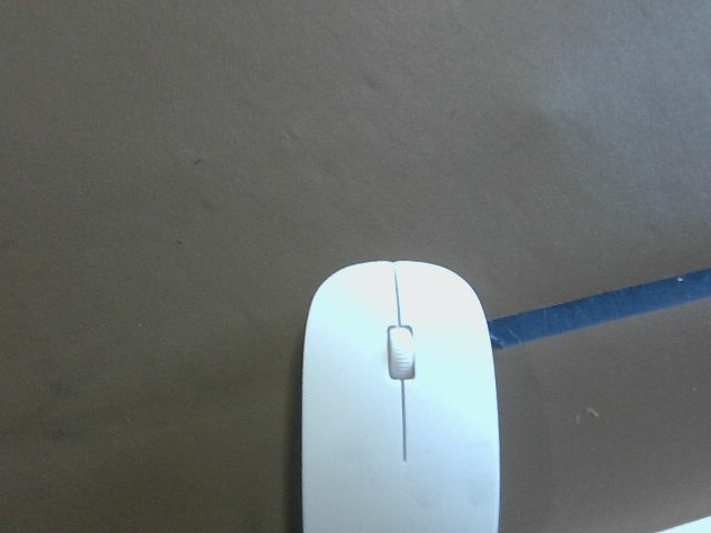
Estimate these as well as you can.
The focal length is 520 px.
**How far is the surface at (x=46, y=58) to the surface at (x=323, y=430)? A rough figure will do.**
~0.14 m

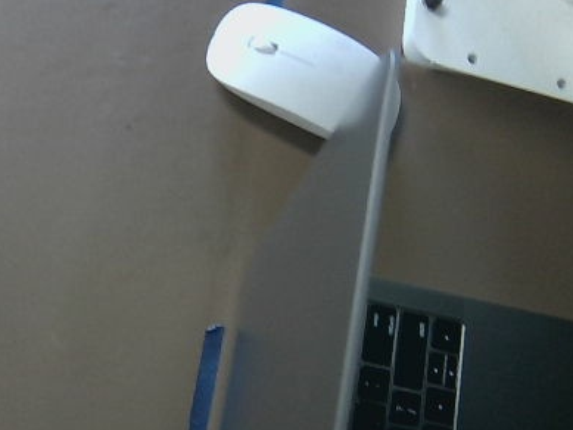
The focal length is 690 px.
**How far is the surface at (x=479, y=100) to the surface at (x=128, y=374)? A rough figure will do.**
~0.26 m

